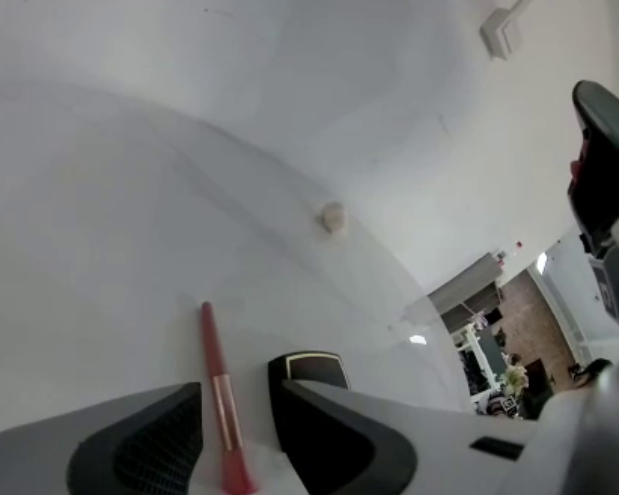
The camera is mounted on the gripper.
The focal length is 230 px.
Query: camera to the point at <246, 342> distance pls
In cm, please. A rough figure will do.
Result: 15 cm
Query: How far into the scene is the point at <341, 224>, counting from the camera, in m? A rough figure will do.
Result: 0.40 m
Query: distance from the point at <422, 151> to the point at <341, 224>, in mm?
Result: 367 mm
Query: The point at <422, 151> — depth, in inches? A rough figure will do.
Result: 23 in
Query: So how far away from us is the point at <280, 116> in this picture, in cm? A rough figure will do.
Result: 42 cm
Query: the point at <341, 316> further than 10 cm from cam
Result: Yes
